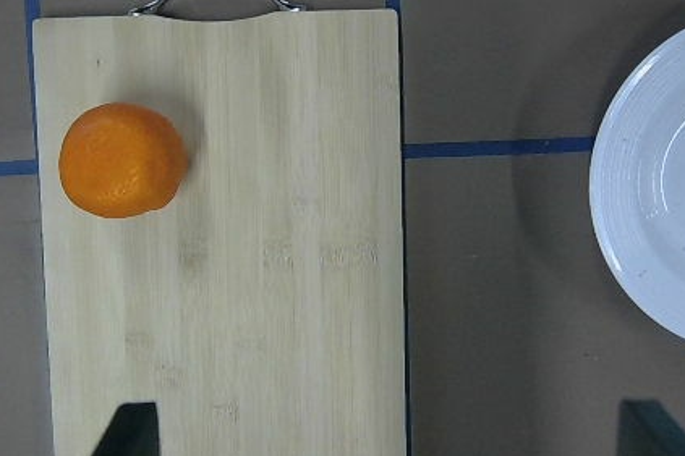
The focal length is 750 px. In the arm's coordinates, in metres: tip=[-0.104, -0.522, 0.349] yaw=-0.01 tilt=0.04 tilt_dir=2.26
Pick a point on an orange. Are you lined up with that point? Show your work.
Orange: at (123, 160)
Spot straight below the gripper: (354, 203)
Offset right in the image ≈ -0.136 m
Offset up in the image ≈ 0.035 m
Image right, in the arm's axes = (cos(yaw), sin(yaw)) = (cos(-0.01), sin(-0.01)) = (1.000, -0.010)
Image up, in the arm's axes = (-sin(yaw), cos(yaw)) = (0.010, 1.000)
Move = offset right × image right + offset up × image up = -0.136 × (1.000, -0.010) + 0.035 × (0.010, 1.000) = (-0.136, 0.036) m
Target = tip + move = (-0.104, -0.522) + (-0.136, 0.036) = (-0.240, -0.486) m
Length of the move = √((-0.136)² + 0.036²) = 0.141 m
Lined up (within 0.02 m)? 0.141 ≥ 0.02, so no
